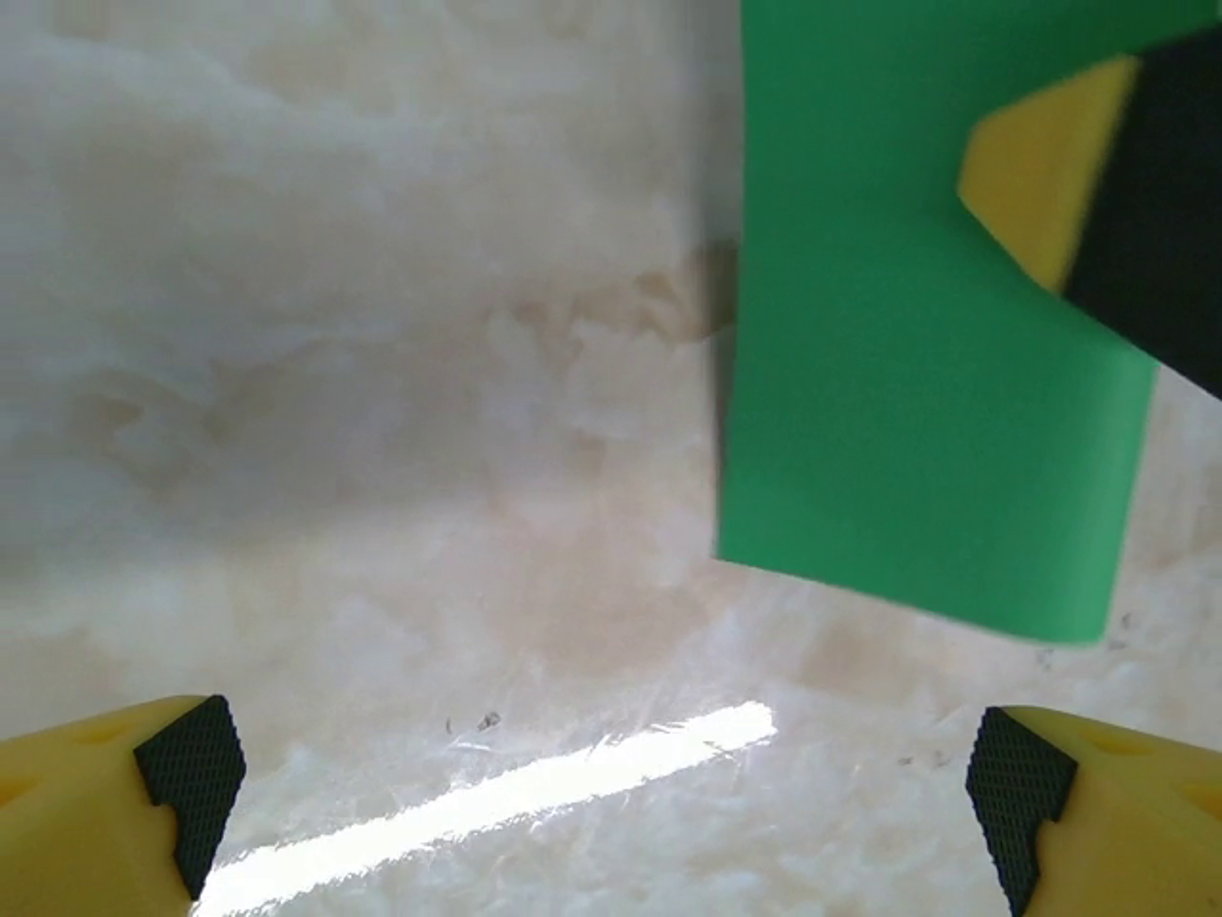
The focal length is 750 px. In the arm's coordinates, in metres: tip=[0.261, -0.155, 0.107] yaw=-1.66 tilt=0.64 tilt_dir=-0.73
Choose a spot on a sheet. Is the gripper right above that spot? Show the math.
Sheet: pixel (917, 383)
Going straight down, the gripper lands at: (439, 622)
Error right in the picture: about 0.094 m
Error up in the picture: about 0.058 m
Picture right, in the arm's axes = (cos(yaw), sin(yaw)) = (cos(-1.66), sin(-1.66)) = (-0.089, -0.996)
Picture up, in the arm's axes = (-sin(yaw), cos(yaw)) = (0.996, -0.089)
Move = error right * picture right + error up * picture up = 0.094 * (-0.089, -0.996) + 0.058 * (0.996, -0.089) = (0.049, -0.099) m
Goal = tip + move = (0.261, -0.155) + (0.049, -0.099) = (0.310, -0.254) m
Length of the move = sqrt(0.049^2 + (-0.099)^2) = 0.110 m
Lined up (within 0.02 m)? 0.110 >= 0.02, so no
